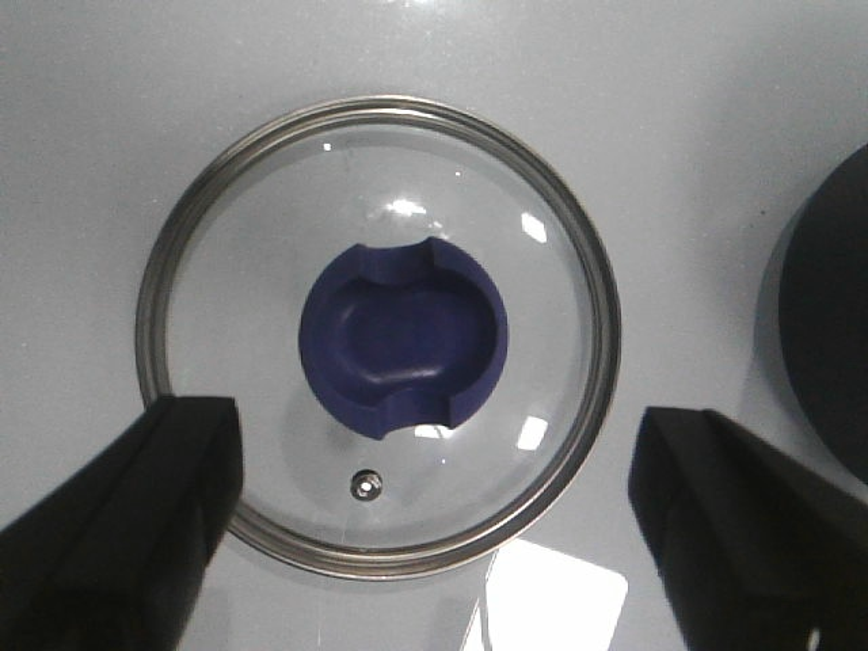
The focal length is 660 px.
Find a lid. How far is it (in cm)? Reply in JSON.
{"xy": [377, 271], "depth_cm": 19.9}
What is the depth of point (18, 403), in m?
0.232
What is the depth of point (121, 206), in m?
0.240
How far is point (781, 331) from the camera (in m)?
0.266
